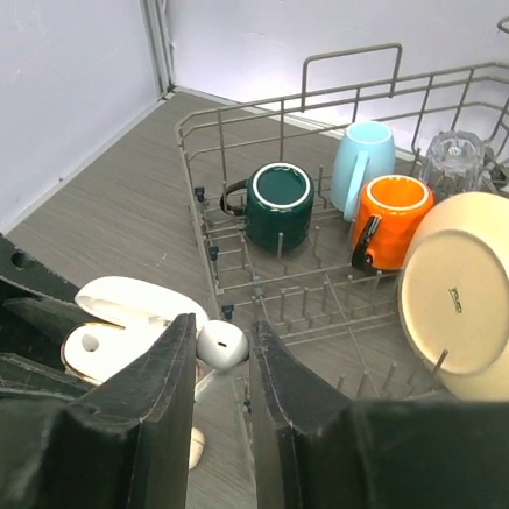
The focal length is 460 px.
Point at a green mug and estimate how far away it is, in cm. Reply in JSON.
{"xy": [278, 206], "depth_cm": 53.2}
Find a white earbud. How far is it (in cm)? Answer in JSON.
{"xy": [221, 340], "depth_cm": 13.8}
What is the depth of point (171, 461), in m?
0.099
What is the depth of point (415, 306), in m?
0.467
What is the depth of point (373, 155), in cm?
55.9
